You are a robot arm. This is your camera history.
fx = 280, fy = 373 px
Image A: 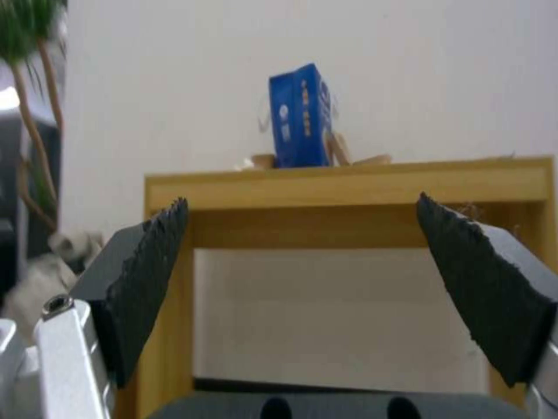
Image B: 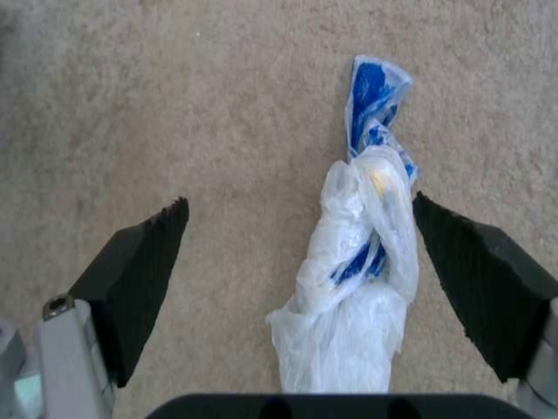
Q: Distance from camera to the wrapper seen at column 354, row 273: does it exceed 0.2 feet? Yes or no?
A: Yes
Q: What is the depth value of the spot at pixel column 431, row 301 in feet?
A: Maybe 0.6 feet.
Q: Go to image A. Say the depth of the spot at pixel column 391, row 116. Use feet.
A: The camera is 5.0 feet from the spot at pixel column 391, row 116.
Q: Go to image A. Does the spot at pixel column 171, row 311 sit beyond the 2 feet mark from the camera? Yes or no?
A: Yes
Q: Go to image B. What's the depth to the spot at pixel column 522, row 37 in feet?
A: 0.7 feet.
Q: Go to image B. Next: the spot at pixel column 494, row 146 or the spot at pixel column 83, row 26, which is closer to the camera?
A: That would be the spot at pixel column 494, row 146.
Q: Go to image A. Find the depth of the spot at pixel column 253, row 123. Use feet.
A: I'd say 5.3 feet.
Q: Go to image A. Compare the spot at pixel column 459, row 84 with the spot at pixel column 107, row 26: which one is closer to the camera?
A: That's the spot at pixel column 459, row 84.
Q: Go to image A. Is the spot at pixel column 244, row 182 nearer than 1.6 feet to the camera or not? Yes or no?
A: No
